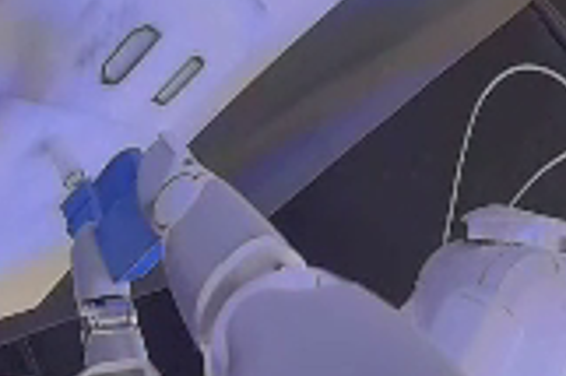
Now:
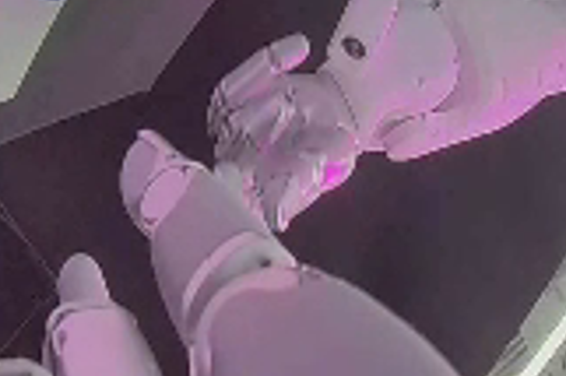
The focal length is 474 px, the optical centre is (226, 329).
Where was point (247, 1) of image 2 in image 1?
[319, 215]
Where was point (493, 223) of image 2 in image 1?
out of view
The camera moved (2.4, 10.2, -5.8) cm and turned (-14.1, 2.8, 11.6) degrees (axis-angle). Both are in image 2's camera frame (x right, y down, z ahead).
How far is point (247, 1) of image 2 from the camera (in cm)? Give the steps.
Match in image 1: (319, 215)
Lens distortion: too large to triangulate
Estimated depth ≈ 68.8 cm
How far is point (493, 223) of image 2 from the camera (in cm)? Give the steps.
Match in image 1: out of view, so can't triangulate
Estimated depth ≈ 114.4 cm
